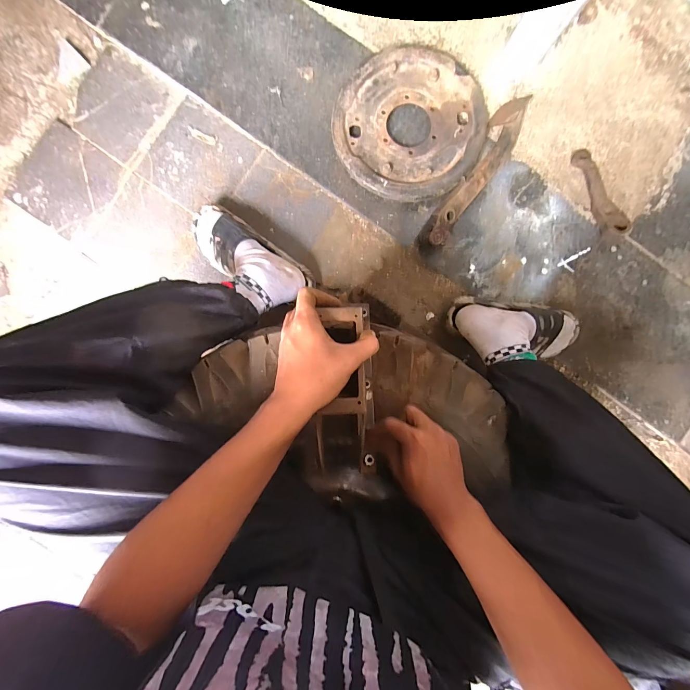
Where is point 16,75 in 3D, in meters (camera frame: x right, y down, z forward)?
(-0.632, -0.518, 0.617)

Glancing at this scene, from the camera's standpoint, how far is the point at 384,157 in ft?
2.059

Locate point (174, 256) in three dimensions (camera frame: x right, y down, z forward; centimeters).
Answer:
(-34.9, -18.1, 65.8)

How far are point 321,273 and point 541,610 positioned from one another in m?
0.586

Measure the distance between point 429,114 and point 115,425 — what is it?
2.380 feet

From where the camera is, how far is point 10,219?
644mm

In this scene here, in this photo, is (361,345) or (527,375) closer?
(361,345)

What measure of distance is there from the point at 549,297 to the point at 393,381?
16.62 inches

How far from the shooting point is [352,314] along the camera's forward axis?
0.355 m

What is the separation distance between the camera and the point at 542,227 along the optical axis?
657 mm

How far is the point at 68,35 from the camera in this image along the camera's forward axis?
0.611 m

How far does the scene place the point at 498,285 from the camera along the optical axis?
66.0 centimetres

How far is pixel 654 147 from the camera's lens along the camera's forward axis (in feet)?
2.111

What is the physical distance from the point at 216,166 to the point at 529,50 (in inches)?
25.19

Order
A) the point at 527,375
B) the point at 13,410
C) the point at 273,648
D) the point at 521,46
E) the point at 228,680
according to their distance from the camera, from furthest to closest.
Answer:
the point at 521,46, the point at 527,375, the point at 13,410, the point at 273,648, the point at 228,680

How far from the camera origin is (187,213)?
650mm

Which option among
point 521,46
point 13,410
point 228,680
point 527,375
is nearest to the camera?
point 228,680

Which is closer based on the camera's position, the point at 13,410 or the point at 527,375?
the point at 13,410

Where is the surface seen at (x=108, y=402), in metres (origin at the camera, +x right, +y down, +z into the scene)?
(-0.245, 0.059, 0.332)

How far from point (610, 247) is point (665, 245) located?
109 millimetres

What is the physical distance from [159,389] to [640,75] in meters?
1.034

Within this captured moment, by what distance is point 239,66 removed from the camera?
624mm
